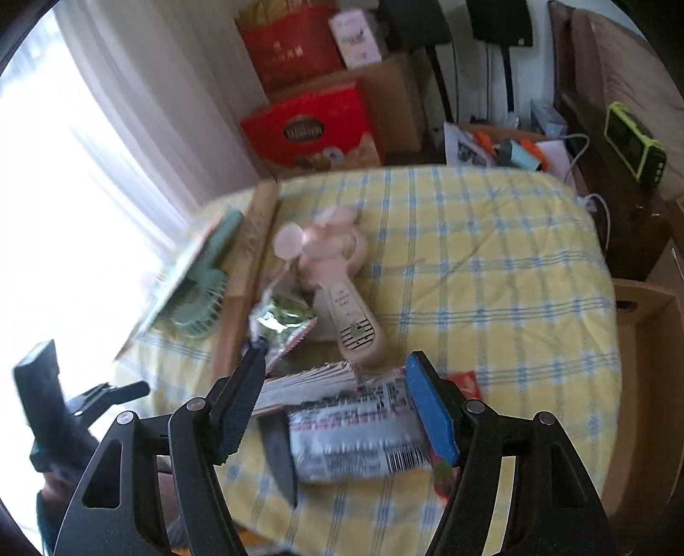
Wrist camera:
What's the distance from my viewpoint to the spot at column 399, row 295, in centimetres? Approximately 20.5 centimetres.
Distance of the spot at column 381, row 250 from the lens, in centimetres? Approximately 23.7 centimetres.
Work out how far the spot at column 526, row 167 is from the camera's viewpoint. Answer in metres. Approximately 0.430 metres.
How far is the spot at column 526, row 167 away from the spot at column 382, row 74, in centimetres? Approximately 38.8 centimetres.
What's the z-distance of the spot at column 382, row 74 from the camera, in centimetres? Approximately 45.8 centimetres.
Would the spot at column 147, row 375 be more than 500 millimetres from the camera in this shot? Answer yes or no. No.
